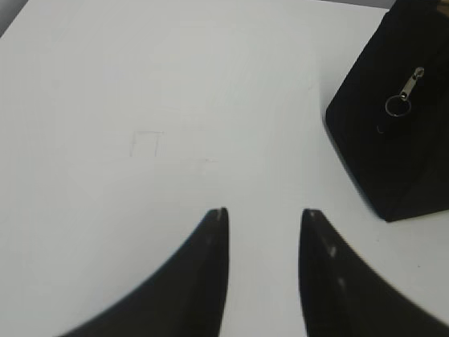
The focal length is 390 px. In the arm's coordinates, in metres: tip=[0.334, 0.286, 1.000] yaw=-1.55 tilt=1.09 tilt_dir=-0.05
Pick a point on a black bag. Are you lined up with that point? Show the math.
Black bag: pixel (426, 136)
Spot straight below the gripper: below the image
Gap right in the image ≈ 0.152 m
Gap up in the image ≈ 0.161 m
Image right, in the arm's axes = (cos(yaw), sin(yaw)) = (cos(-1.55), sin(-1.55)) = (0.021, -1.000)
Image up, in the arm's axes = (-sin(yaw), cos(yaw)) = (1.000, 0.021)
Move = gap right · image right + gap up · image up = 0.152 · (0.021, -1.000) + 0.161 · (1.000, 0.021) = (0.164, -0.149) m
Target = tip + move = (0.334, 0.286) + (0.164, -0.149) = (0.498, 0.137) m
Length of the move = √(0.164² + (-0.149)²) = 0.222 m
Lined up (within 0.02 m)? 0.222 ≥ 0.02, so no
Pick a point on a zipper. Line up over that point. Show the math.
Zipper: pixel (403, 96)
Spot straight below the gripper: below the image
Gap right in the image ≈ 0.138 m
Gap up in the image ≈ 0.199 m
Image right, in the arm's axes = (cos(yaw), sin(yaw)) = (cos(-1.55), sin(-1.55)) = (0.021, -1.000)
Image up, in the arm's axes = (-sin(yaw), cos(yaw)) = (1.000, 0.021)
Move = gap right · image right + gap up · image up = 0.138 · (0.021, -1.000) + 0.199 · (1.000, 0.021) = (0.202, -0.134) m
Target = tip + move = (0.334, 0.286) + (0.202, -0.134) = (0.536, 0.152) m
Length of the move = √(0.202² + (-0.134)²) = 0.242 m
Lined up already (within 0.02 m)? 0.242 ≥ 0.02, so no
